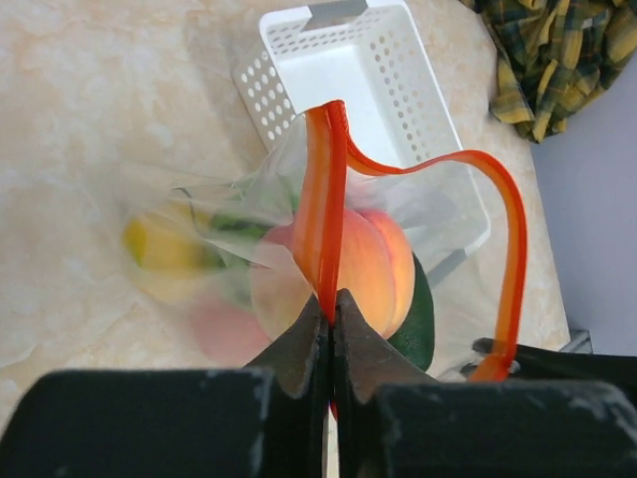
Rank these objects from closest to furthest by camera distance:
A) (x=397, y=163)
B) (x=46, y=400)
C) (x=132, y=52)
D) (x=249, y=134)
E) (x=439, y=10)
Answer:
(x=46, y=400)
(x=132, y=52)
(x=249, y=134)
(x=397, y=163)
(x=439, y=10)

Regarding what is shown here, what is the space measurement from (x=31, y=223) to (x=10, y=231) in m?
0.014

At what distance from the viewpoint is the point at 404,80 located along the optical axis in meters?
0.503

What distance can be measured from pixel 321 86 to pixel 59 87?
263 millimetres

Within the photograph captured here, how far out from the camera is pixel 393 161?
21.24 inches

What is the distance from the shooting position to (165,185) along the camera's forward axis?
375mm

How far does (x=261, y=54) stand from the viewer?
36.5 centimetres

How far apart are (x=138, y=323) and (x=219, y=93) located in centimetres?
22.9

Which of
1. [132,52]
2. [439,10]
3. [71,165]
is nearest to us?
[71,165]

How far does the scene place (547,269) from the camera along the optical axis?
2.409ft

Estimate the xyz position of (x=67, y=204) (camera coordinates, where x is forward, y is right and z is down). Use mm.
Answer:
(330, -196, -27)

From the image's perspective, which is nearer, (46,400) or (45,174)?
(46,400)

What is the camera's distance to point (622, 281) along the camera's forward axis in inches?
28.63

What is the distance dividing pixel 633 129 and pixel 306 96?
1.866 feet

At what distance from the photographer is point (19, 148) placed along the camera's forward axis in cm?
31.8

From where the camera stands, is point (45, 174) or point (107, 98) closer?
point (45, 174)

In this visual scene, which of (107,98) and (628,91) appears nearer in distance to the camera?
(107,98)

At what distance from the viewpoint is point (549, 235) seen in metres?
0.810

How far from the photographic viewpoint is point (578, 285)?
2.584ft

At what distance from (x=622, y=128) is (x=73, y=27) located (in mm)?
785

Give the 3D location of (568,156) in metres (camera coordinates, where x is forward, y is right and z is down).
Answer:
(0.756, 0.461, -0.153)

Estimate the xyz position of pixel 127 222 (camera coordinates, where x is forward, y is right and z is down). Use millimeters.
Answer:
(354, -160, -13)

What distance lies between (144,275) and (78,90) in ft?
0.522
